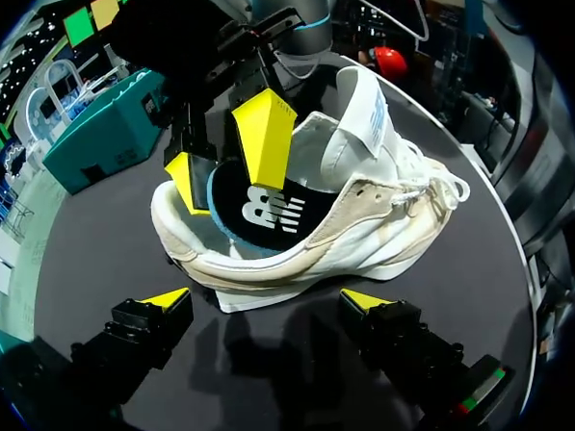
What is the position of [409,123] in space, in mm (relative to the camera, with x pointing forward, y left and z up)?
(326, -249, 184)

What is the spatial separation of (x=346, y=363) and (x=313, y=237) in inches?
5.08

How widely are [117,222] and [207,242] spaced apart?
0.838 feet

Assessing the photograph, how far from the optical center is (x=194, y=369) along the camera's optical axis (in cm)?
13.6

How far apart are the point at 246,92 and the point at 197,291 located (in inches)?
7.18

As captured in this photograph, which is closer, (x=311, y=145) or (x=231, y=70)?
(x=231, y=70)

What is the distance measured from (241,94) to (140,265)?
231 millimetres

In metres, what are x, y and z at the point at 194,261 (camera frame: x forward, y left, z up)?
(0.103, 0.052, -0.025)

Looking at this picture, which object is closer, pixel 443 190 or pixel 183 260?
pixel 183 260

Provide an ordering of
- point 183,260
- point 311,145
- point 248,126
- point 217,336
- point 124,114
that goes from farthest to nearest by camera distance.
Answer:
point 124,114
point 217,336
point 311,145
point 183,260
point 248,126

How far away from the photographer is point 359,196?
9.9cm

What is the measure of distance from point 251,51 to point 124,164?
1.222 ft

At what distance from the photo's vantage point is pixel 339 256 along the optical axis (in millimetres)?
117

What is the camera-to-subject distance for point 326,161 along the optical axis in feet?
0.298

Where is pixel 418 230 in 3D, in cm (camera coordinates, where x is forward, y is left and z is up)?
(14.5, -11.0, -1.2)

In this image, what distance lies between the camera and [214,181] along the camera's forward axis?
0.092 meters

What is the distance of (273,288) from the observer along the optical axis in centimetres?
14.4

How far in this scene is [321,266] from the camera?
0.384ft

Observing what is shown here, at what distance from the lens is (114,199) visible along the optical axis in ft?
0.877

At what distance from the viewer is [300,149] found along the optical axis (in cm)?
13.8

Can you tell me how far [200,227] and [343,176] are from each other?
0.271 ft

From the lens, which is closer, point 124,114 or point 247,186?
point 247,186

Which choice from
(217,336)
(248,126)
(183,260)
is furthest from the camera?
(217,336)
